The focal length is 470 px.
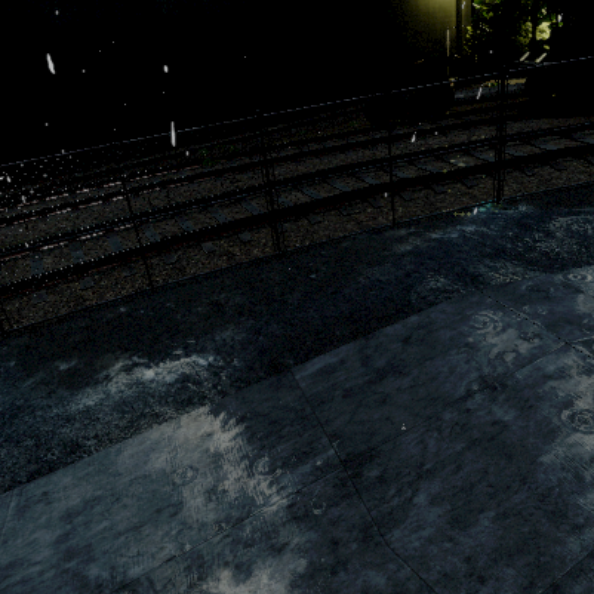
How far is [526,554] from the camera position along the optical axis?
270cm

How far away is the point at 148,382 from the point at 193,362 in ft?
1.63

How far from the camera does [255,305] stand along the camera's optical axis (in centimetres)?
601

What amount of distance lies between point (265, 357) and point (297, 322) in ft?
2.20

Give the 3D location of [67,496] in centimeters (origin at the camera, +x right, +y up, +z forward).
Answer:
(-165, -142, 343)

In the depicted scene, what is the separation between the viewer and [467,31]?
27561mm

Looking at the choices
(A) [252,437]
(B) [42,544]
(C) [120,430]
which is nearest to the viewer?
(B) [42,544]

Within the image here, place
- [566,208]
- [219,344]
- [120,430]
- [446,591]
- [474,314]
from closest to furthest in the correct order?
[446,591] → [120,430] → [474,314] → [219,344] → [566,208]

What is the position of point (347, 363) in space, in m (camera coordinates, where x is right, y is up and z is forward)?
(0.45, -0.60, 4.41)

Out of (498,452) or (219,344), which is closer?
(498,452)

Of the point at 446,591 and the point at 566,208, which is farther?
the point at 566,208

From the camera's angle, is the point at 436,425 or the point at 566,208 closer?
the point at 436,425

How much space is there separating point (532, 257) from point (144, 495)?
19.4 ft

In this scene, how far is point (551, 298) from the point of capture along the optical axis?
4.96 metres

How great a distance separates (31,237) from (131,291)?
505 centimetres

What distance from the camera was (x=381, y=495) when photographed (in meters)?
3.14

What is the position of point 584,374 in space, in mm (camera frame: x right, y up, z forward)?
(2267, -597, 3901)

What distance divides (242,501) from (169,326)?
304 centimetres

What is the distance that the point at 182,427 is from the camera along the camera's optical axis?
3.93 meters

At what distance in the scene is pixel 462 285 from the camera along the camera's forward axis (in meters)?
6.00

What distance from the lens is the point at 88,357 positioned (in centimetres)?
541

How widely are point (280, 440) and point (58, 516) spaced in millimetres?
1609

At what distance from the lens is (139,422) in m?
4.43
